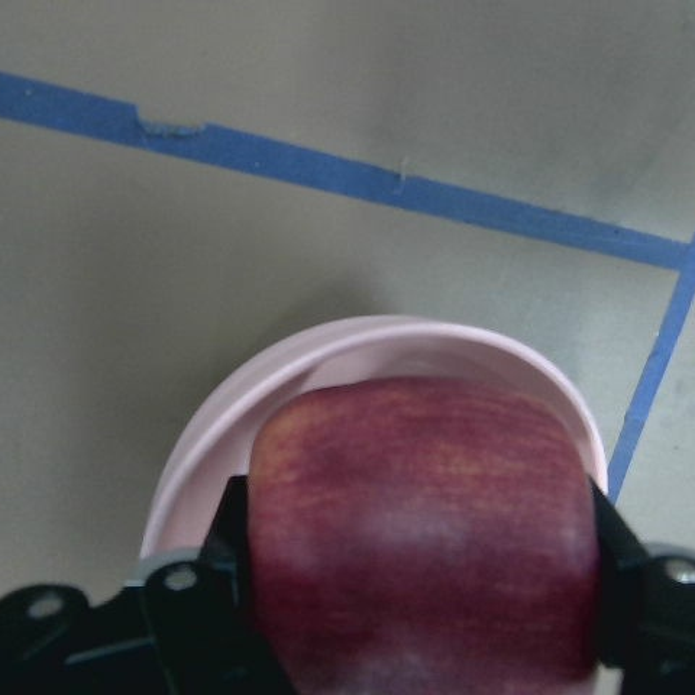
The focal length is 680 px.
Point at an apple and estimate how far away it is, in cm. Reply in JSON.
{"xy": [423, 543], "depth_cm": 11.8}
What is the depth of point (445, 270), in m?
0.206
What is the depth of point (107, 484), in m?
0.191
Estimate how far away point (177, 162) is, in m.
0.170
